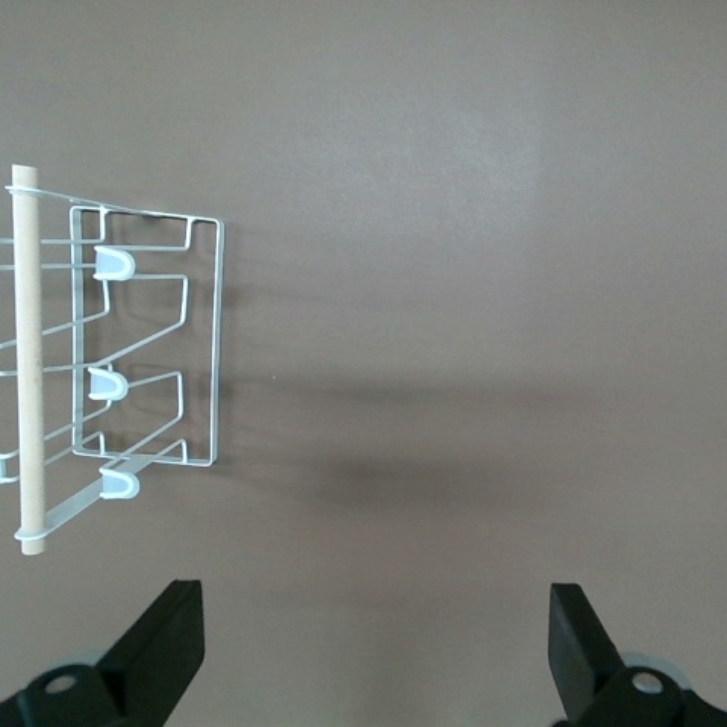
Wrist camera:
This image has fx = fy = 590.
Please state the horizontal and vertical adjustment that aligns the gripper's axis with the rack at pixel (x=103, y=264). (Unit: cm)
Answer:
19.0 centimeters left; 11.1 centimeters up
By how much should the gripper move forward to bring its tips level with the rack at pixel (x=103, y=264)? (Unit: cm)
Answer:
21.8 centimeters
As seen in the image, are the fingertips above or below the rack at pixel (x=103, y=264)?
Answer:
below
